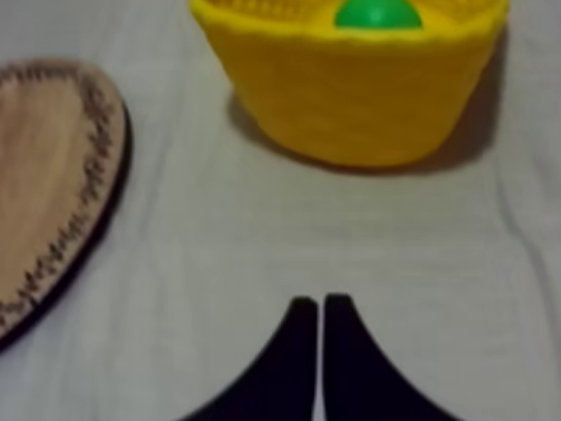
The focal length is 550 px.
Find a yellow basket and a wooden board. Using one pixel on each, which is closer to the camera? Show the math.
Yellow basket: at (352, 94), depth ≈ 28.2 cm
Wooden board: at (38, 118), depth ≈ 38.8 cm
Compare the depths: 28.2 < 38.8
Closer: yellow basket
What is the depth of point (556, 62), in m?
0.400
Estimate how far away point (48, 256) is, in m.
0.297
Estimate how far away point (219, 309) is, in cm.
28.2
